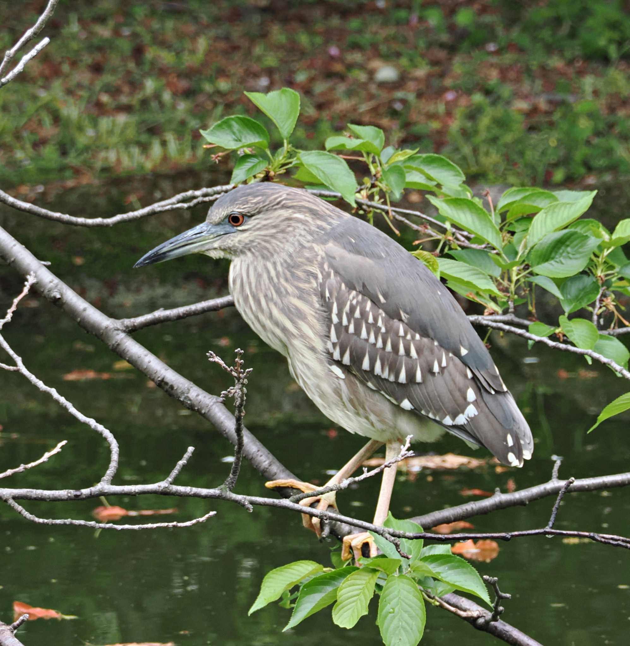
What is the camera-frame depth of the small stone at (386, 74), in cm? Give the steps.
Edges: (374, 74), (399, 74)
Real span parallel to the image plane ≈ 3.8 cm
Span in pixels = 399 - 374 = 25 px
Focal length ≈ 13370 px
Distance from the camera = focal length * real span / span in pixels = 13370 * 3.8 / 25 = 2032.2 cm
